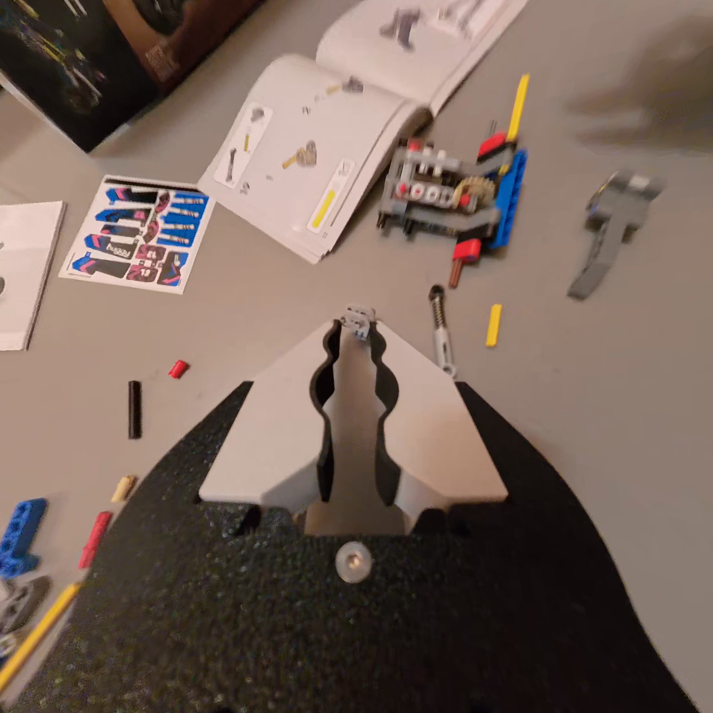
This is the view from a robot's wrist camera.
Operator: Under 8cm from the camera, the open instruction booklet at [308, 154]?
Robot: no
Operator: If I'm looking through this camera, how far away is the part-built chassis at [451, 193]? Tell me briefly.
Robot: The part-built chassis at [451, 193] sits about 16.9cm away.
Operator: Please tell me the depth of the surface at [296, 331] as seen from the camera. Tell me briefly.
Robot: Somewhere near 17.3cm.
